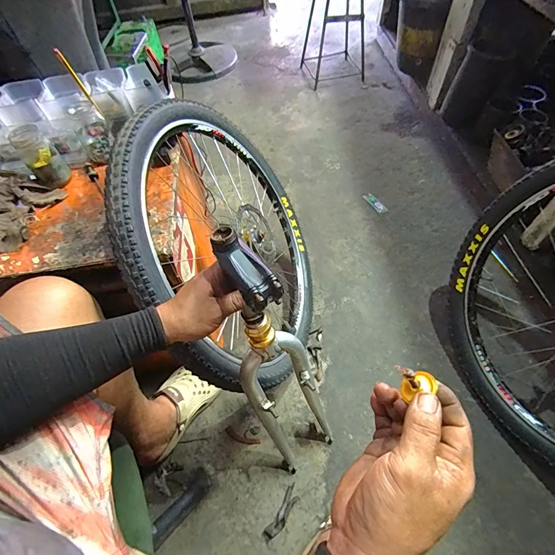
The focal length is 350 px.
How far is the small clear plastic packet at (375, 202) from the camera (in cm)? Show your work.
Edges: (365, 194), (384, 213)
Real size ≈ 9.6 cm
Size in pixels = √((384 − 365)² + (213 − 194)²) = 27 px
Depth = focal length × real size ÷ size in pixels = 350 × 9.6 ÷ 27 = 124.4 cm
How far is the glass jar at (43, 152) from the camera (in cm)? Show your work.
Edges: (16, 126), (64, 187)
Real size ≈ 14.7 cm
Size in pixels = √((64 − 16)² + (187 − 126)²) = 78 px
Depth = focal length × real size ÷ size in pixels = 350 × 14.7 ÷ 78 = 66.0 cm
